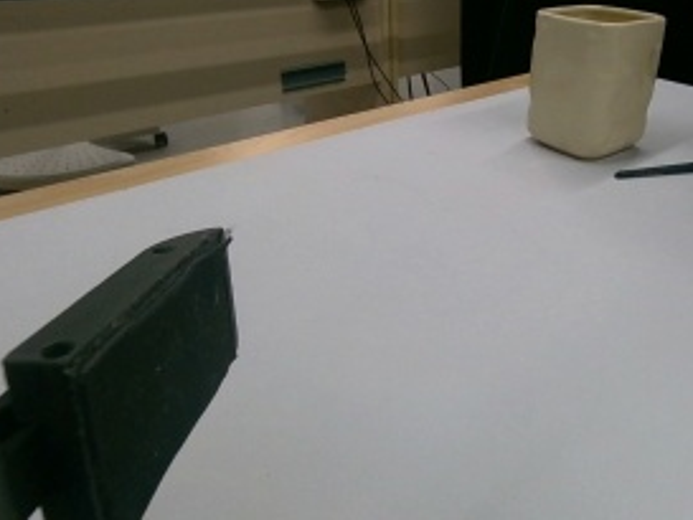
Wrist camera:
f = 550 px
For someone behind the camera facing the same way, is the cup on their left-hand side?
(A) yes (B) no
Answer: B
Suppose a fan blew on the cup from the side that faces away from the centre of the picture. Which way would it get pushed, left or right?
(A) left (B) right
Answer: A
